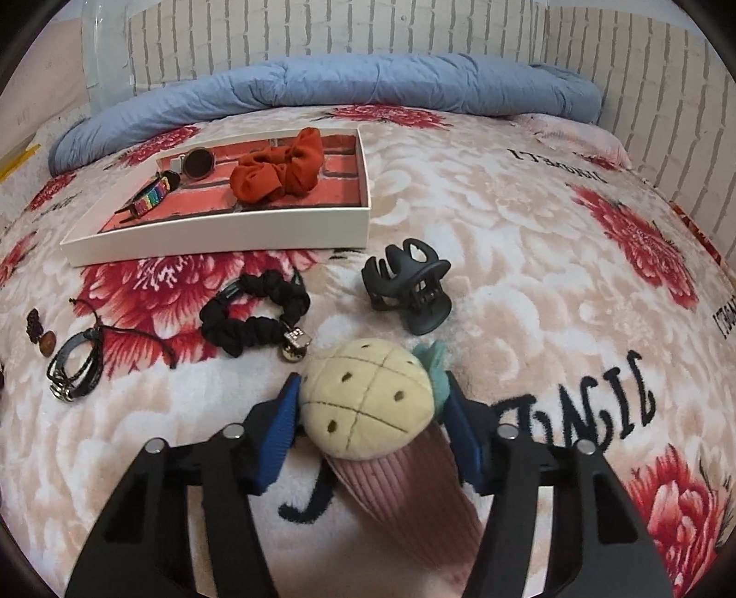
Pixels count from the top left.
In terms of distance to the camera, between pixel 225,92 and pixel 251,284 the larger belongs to pixel 225,92.
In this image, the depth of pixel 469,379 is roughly 14 centimeters.
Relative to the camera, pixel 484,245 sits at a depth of 21 centimeters.
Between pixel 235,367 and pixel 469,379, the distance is 13 centimeters.
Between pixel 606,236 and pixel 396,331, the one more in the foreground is pixel 396,331.
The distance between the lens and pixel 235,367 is 14 centimeters.
